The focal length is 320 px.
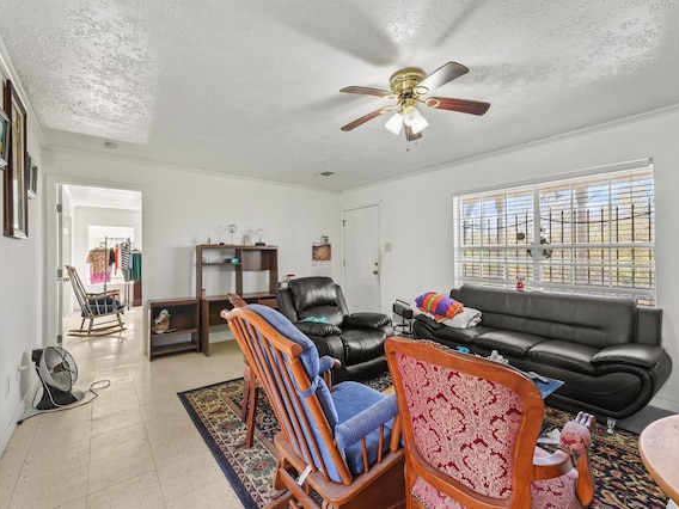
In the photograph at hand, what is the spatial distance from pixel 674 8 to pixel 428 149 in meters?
2.32

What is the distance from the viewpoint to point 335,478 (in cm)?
125

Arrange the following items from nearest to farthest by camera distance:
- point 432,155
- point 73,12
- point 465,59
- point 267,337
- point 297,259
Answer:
point 267,337
point 73,12
point 465,59
point 432,155
point 297,259

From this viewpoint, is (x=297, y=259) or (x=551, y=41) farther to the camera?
(x=297, y=259)

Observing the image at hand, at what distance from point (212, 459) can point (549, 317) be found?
321 cm

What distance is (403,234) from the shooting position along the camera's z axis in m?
5.01

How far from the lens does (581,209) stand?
3.35 m

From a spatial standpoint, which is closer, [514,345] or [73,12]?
[73,12]

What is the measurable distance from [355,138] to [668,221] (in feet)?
9.51

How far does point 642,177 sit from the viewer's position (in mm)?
2956

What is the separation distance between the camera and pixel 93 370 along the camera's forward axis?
3.55 m

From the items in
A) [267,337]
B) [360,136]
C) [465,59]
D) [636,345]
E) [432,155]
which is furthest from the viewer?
[432,155]

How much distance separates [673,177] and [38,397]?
5.76 m

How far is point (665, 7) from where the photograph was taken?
1635mm

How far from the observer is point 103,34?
1.83 m

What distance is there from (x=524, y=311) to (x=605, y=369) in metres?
1.10

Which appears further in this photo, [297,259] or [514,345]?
[297,259]

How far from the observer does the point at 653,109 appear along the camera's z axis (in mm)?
2791

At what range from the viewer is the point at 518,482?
2.87ft

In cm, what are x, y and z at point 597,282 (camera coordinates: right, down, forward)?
(260, 28, 326)

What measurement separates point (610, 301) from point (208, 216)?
4.84m

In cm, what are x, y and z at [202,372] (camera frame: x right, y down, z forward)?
(-149, 128, 352)

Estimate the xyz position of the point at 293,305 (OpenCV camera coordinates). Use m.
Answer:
(-0.51, 0.56, 3.60)
